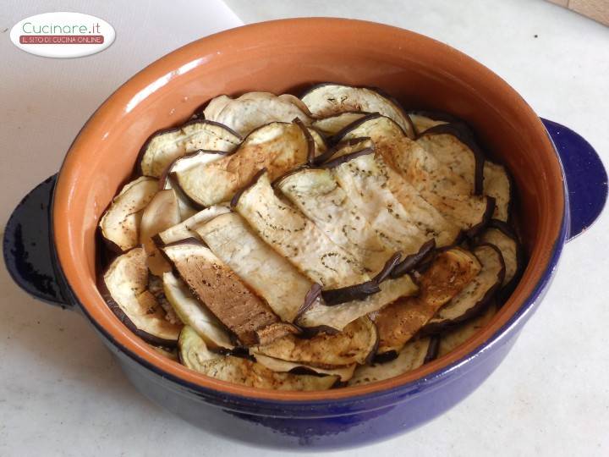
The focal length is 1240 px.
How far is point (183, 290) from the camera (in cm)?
60.0
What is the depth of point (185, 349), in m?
0.578
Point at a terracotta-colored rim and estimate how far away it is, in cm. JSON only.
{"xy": [222, 387], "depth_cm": 52.0}
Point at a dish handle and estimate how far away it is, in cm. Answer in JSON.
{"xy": [579, 177], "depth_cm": 61.4}
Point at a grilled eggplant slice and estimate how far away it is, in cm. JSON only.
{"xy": [241, 368], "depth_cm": 58.1}
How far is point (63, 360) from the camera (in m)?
0.659
